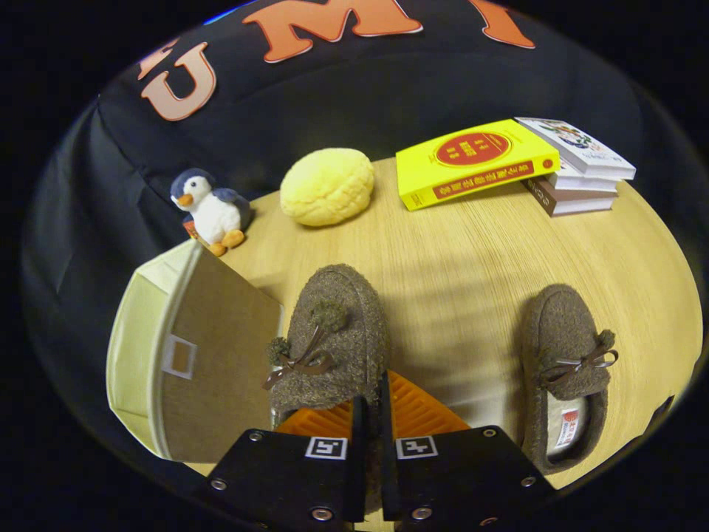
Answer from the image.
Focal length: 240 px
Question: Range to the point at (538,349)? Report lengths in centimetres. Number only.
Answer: 15.1

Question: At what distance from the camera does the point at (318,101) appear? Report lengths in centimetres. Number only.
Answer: 45.3

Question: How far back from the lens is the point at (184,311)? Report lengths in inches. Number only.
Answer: 7.0

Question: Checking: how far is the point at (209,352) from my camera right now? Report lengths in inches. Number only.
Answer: 7.5

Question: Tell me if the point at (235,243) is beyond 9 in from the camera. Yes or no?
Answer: yes

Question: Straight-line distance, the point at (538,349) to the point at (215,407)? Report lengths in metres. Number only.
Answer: 0.303

